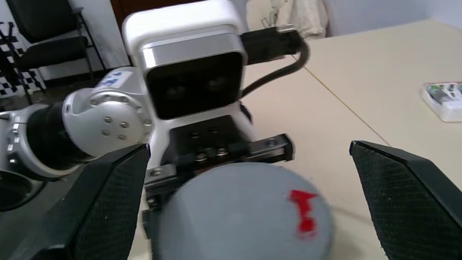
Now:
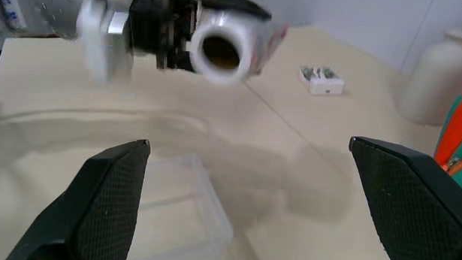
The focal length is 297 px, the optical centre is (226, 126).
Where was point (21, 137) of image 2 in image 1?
hidden
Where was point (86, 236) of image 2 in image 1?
on the gripper
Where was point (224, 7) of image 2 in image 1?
moved
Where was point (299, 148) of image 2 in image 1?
hidden
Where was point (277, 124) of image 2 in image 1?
hidden
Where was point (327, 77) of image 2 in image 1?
out of view
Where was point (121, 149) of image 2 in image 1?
on the gripper
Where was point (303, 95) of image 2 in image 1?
[433, 123]
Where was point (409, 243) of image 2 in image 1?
on the gripper
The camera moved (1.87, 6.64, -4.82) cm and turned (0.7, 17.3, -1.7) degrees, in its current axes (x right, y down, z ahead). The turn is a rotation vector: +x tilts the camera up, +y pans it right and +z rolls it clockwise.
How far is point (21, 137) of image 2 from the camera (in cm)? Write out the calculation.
Match in image 1: hidden, so can't triangulate
Depth ≈ 36.2 cm
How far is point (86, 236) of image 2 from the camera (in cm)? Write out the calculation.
Match in image 1: it moves with the camera, so can't triangulate
Depth ≈ 6.0 cm
